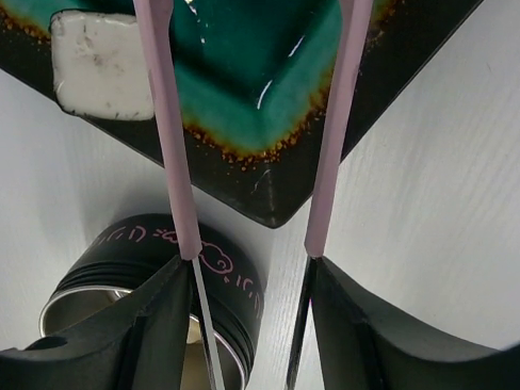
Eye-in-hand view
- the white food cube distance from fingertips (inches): 3.7
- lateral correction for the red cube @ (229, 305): no red cube in this image
